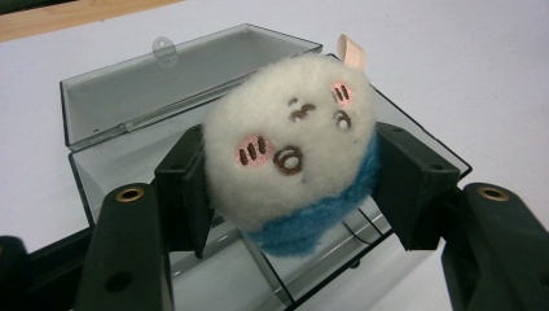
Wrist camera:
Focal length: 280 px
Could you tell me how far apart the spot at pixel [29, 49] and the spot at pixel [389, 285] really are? 37.1 cm.
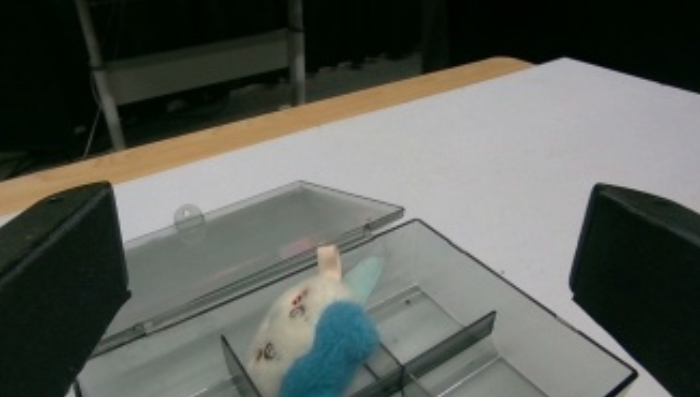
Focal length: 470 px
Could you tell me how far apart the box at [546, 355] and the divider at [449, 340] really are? 4.3 cm.
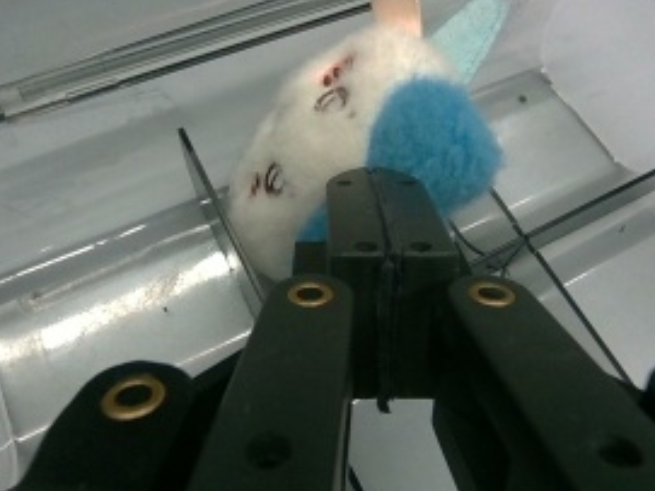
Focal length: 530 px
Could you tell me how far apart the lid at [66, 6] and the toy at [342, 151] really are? 12.8 cm.
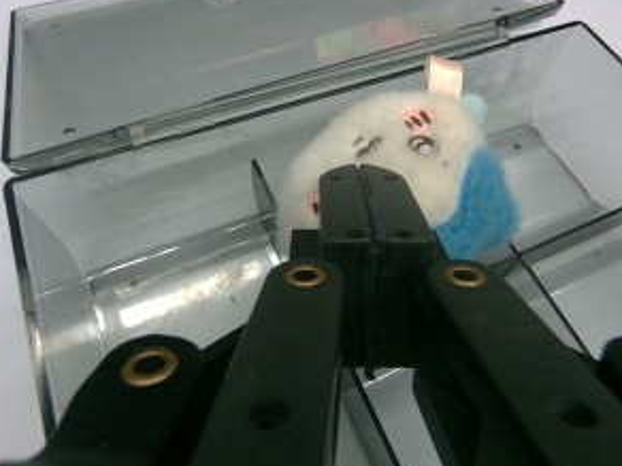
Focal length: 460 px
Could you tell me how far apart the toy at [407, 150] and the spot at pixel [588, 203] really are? 10.5 cm.
